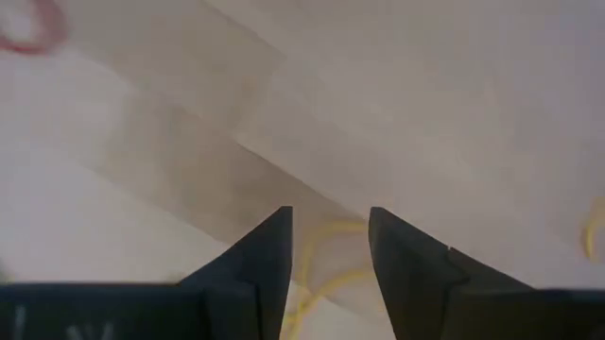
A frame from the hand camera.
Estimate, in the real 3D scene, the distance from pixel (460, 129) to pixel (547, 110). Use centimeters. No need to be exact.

Approximately 4 cm

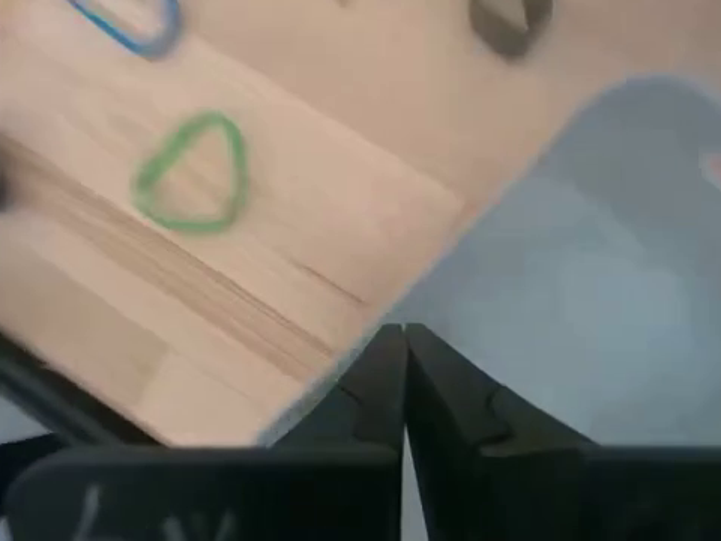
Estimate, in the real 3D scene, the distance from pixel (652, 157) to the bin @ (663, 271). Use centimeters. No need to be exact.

Approximately 5 cm

